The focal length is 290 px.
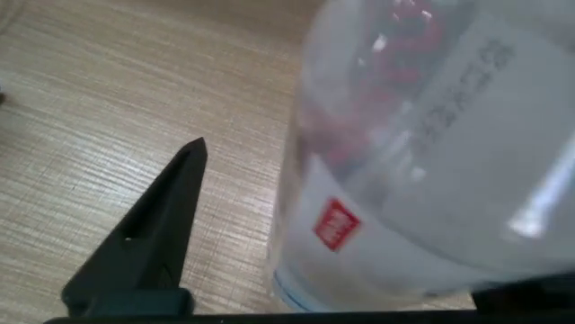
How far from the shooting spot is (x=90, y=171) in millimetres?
191

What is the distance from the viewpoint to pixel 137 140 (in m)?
0.204

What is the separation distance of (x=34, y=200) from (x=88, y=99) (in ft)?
0.258

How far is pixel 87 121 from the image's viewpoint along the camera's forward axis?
20.7cm

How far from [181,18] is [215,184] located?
16.5 centimetres

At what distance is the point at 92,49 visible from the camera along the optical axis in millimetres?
235

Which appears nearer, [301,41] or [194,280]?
[194,280]

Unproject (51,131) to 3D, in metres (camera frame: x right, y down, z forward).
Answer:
(-0.163, -0.020, 0.200)

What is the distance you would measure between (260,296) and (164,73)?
0.593 ft

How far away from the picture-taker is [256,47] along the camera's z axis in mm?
255

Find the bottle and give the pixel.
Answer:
(422, 154)

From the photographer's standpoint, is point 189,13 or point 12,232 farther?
point 189,13

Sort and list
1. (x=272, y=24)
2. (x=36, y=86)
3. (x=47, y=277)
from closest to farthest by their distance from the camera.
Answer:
(x=47, y=277) → (x=36, y=86) → (x=272, y=24)

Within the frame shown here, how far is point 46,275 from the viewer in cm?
16.3

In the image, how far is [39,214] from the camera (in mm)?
176

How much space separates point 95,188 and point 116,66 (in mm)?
103

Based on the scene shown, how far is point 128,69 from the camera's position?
0.230 metres

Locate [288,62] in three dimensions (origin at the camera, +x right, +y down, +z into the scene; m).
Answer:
(0.001, -0.084, 0.250)
